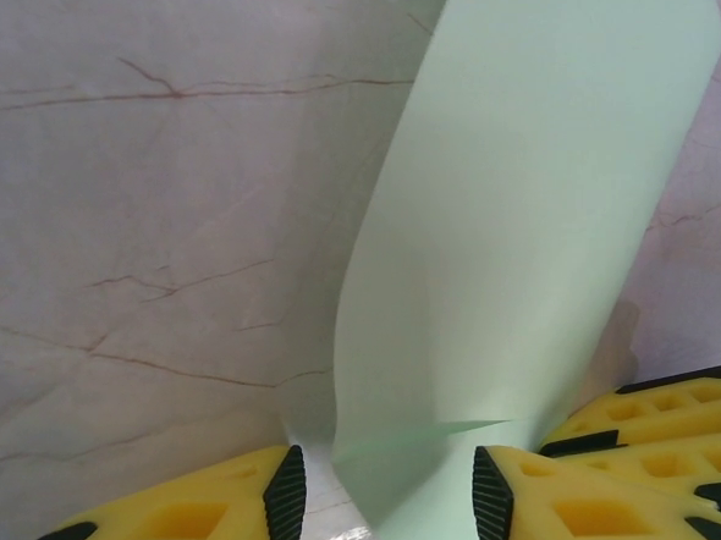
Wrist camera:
Estimate how much forward motion is left before the fingertips draw level with the thin pale mint-green paper sheet at x=552, y=104. About 0.045 metres
If you want to line up with the thin pale mint-green paper sheet at x=552, y=104, is it a left or a right move? Right
Is moving up or moving down in the wrist cam view what aims the gripper at the thin pale mint-green paper sheet at x=552, y=104? Up
